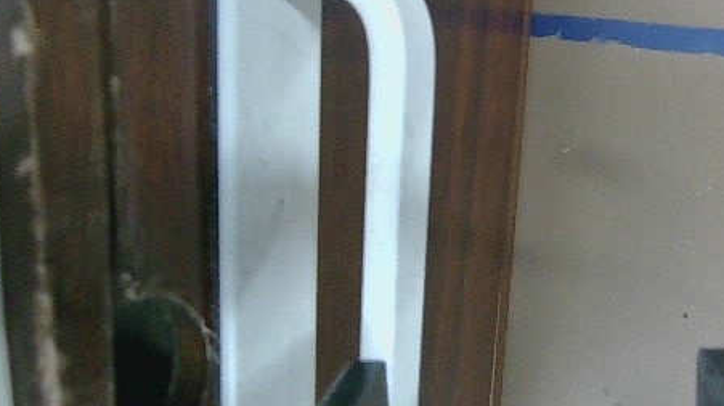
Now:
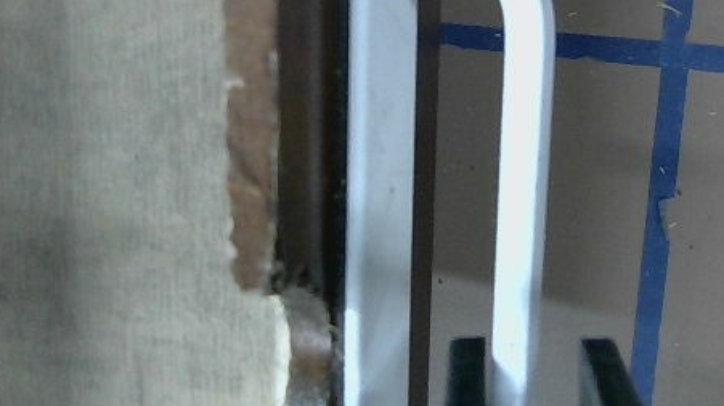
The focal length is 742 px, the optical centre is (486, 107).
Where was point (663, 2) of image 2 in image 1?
out of view
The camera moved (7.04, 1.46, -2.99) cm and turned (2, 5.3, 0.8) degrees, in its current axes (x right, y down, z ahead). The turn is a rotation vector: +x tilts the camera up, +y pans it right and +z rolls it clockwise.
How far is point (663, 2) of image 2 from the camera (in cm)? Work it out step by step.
Same point in image 1: out of view, so can't triangulate
Depth by eye ≈ 27.2 cm
